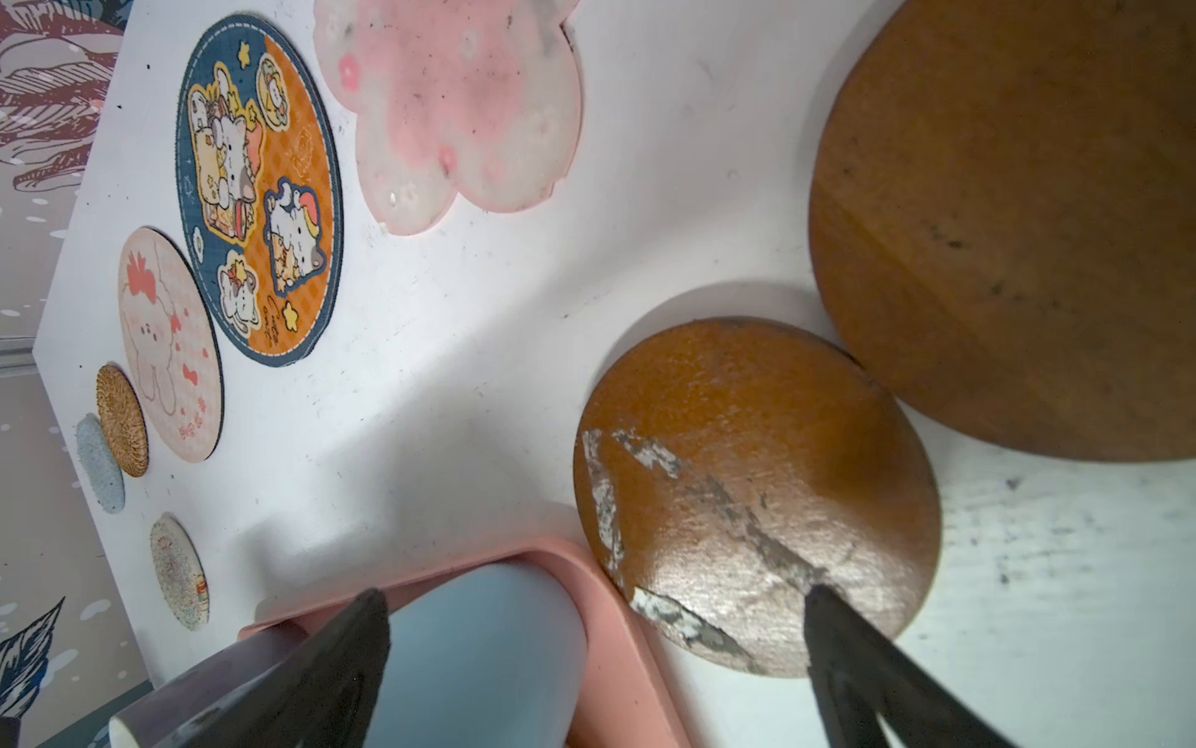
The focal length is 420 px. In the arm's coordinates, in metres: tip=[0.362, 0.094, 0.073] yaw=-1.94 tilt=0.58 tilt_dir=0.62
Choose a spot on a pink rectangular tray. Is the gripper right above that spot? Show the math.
Pink rectangular tray: at (625, 715)
Spot straight below the gripper: (668, 516)
Gap right in the image ~ -0.021 m
Gap up in the image ~ -0.096 m
Image right, in the arm's axes = (cos(yaw), sin(yaw)) = (cos(-1.94), sin(-1.94)) = (-0.361, -0.933)
Image up, in the arm's axes = (-sin(yaw), cos(yaw)) = (0.933, -0.361)
Move = gap right * image right + gap up * image up = -0.021 * (-0.361, -0.933) + (-0.096) * (0.933, -0.361) = (-0.082, 0.054) m
Target = tip + move = (0.362, 0.094) + (-0.082, 0.054) = (0.280, 0.148) m
Distance to move = sqrt((-0.082)**2 + 0.054**2) = 0.098 m
Lined up (within 0.02 m)? 0.098 >= 0.02, so no
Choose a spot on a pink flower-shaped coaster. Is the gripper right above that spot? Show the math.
Pink flower-shaped coaster: at (455, 76)
Spot straight below the gripper: (668, 516)
Gap right in the image ~ -0.095 m
Gap up in the image ~ 0.146 m
Image right, in the arm's axes = (cos(yaw), sin(yaw)) = (cos(-1.94), sin(-1.94)) = (-0.361, -0.933)
Image up, in the arm's axes = (-sin(yaw), cos(yaw)) = (0.933, -0.361)
Move = gap right * image right + gap up * image up = -0.095 * (-0.361, -0.933) + 0.146 * (0.933, -0.361) = (0.171, 0.036) m
Target = tip + move = (0.362, 0.094) + (0.171, 0.036) = (0.533, 0.130) m
Distance to move = sqrt(0.171**2 + 0.036**2) = 0.175 m
Lined up (within 0.02 m)? 0.175 >= 0.02, so no
